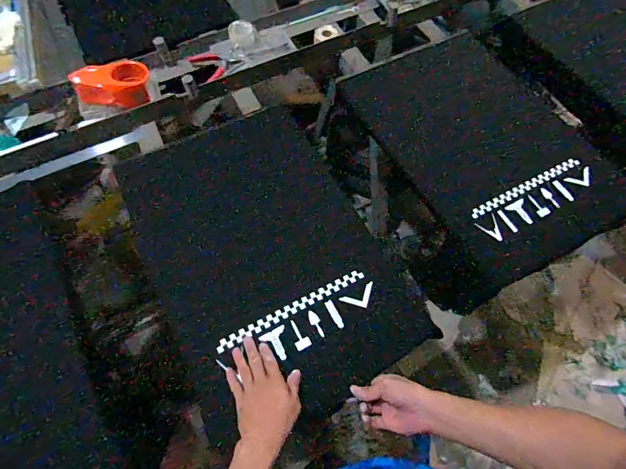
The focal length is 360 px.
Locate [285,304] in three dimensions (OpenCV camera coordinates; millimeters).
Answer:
(-49, 127, 657)

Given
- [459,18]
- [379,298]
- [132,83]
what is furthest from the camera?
[459,18]

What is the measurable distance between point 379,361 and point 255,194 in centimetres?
38.4

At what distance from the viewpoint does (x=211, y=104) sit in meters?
0.854

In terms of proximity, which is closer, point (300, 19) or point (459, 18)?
point (459, 18)

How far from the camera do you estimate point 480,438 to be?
0.495 metres

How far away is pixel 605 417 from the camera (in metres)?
0.407

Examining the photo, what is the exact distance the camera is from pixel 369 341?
0.616m

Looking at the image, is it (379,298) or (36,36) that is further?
(36,36)

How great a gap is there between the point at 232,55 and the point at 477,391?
865mm

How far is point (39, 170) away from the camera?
74.3cm

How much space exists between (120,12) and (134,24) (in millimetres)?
37

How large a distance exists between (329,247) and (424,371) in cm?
26.9

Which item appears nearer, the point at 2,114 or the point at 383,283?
the point at 383,283

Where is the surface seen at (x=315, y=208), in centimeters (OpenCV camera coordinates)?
(0.5, -5.0, 71.5)

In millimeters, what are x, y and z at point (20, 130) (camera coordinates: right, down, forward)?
(-674, -239, 848)

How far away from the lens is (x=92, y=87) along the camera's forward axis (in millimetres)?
784

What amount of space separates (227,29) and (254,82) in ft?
0.531

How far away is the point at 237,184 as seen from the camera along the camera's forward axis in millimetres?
731

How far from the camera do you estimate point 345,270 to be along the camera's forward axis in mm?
680

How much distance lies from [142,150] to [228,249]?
33.8 cm

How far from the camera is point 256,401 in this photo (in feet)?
1.806

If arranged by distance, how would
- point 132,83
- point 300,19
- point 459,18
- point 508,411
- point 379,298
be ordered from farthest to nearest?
point 300,19 > point 459,18 > point 132,83 > point 379,298 > point 508,411
